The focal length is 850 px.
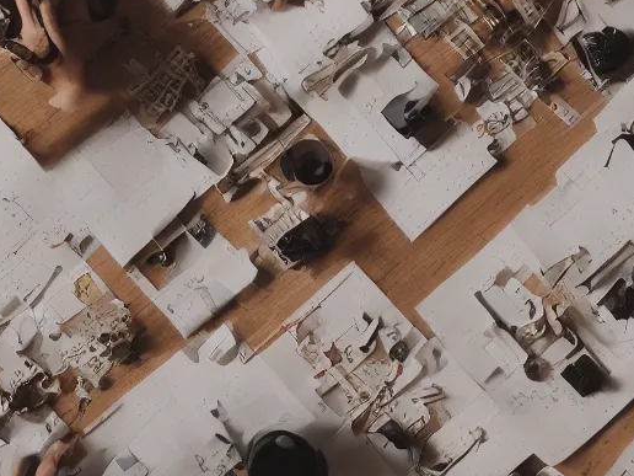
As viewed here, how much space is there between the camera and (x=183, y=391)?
0.98 m

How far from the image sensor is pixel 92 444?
0.99 meters

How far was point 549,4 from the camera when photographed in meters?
0.95

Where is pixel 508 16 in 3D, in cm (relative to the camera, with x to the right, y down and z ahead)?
(21, -25, 94)

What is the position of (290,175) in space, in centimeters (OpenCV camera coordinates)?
(-3, -7, 95)

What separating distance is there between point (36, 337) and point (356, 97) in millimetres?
460

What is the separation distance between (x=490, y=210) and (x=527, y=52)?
7.1 inches

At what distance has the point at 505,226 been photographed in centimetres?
96

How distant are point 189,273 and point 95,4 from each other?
1.06 ft

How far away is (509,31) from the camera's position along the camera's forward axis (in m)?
0.94

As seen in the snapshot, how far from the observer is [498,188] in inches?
37.9

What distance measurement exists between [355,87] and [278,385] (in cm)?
35

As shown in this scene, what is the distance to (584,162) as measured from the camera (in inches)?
37.6

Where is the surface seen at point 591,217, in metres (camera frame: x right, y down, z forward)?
(0.30, -0.02, 0.96)

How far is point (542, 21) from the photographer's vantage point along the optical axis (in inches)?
37.4

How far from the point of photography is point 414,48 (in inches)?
37.7

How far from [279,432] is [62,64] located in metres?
0.48

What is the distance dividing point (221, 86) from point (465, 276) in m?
0.35
